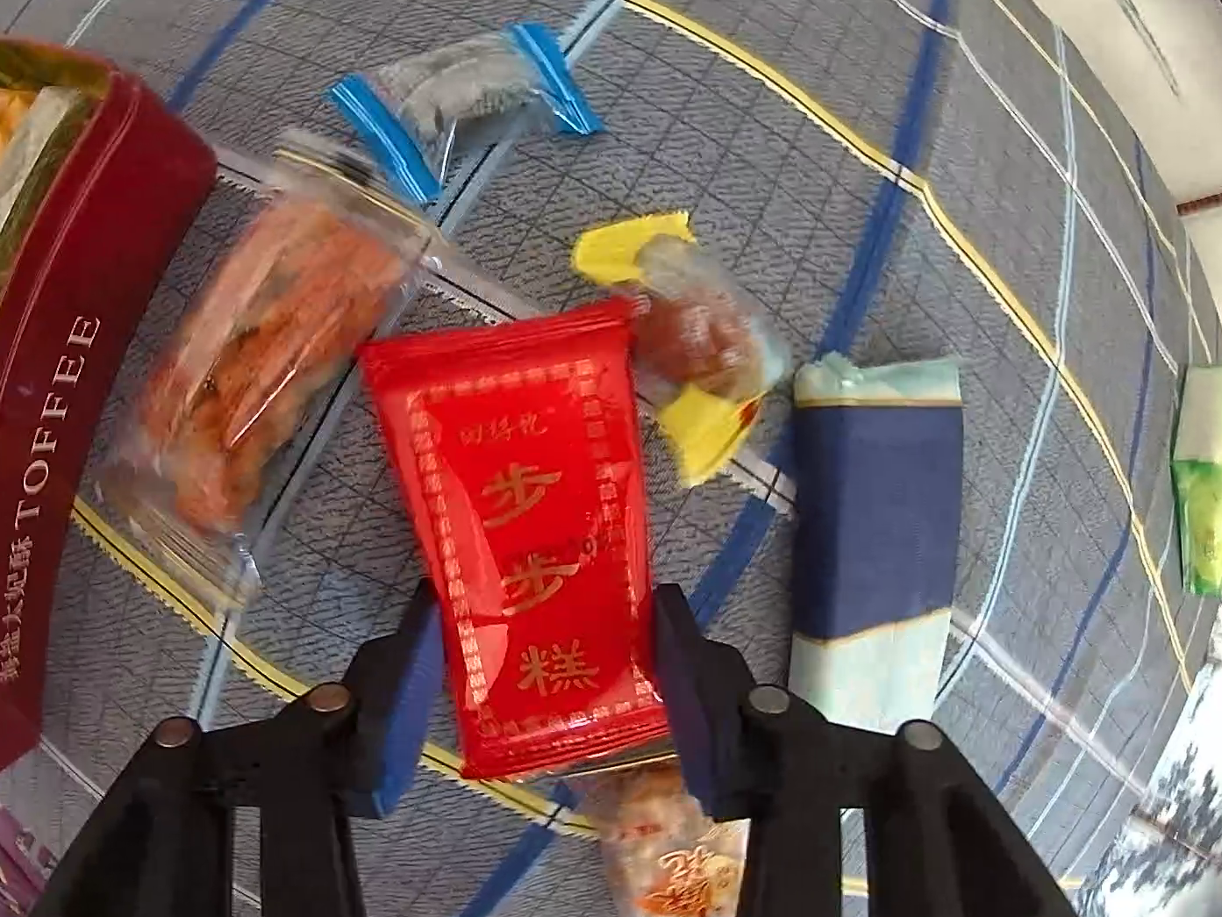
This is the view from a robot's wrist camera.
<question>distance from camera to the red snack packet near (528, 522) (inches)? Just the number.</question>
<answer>4.4</answer>
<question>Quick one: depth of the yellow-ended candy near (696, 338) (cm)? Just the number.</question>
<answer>12.1</answer>
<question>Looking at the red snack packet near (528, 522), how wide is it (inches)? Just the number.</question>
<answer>1.9</answer>
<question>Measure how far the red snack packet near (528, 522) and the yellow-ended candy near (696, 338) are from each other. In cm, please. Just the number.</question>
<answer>5.7</answer>
